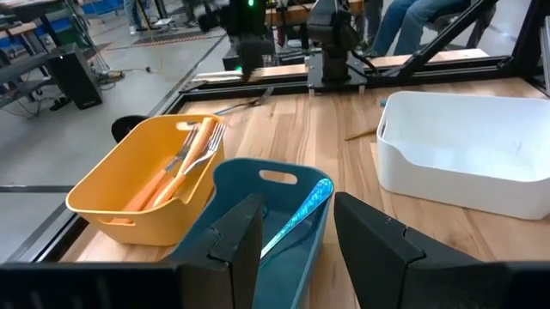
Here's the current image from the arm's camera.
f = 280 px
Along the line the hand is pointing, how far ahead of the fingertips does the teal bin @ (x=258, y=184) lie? 217 mm
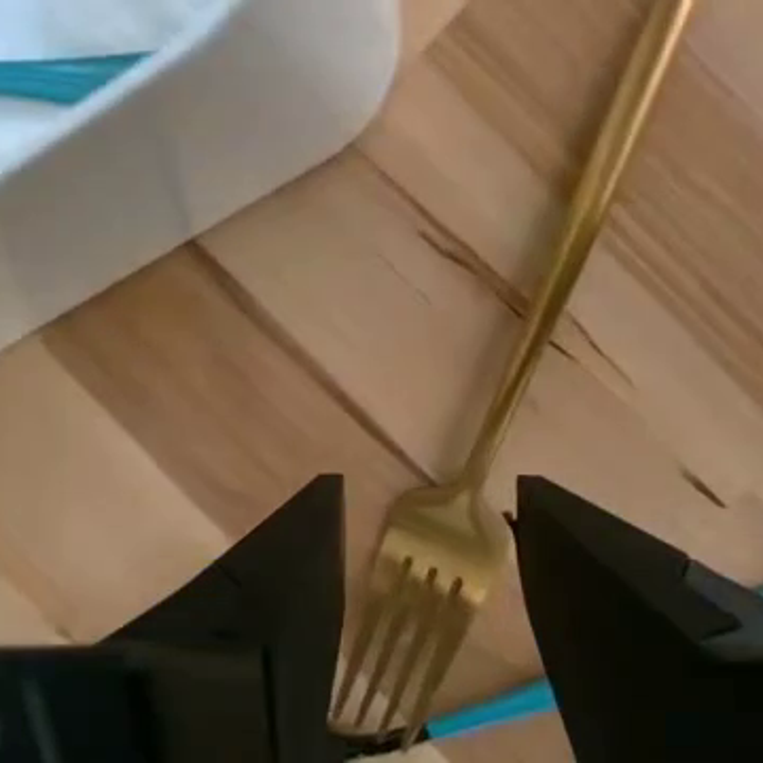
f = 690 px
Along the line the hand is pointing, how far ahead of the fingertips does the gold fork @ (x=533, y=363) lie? 28 mm
